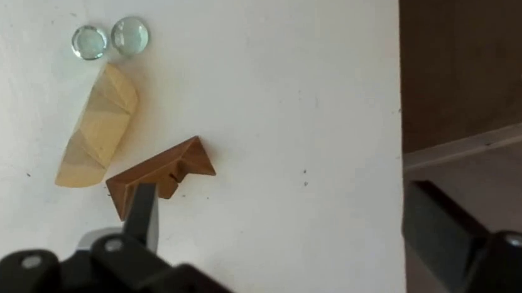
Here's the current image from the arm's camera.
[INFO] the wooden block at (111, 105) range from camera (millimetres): 247
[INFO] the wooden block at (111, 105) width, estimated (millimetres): 24
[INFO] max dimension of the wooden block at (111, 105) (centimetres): 7
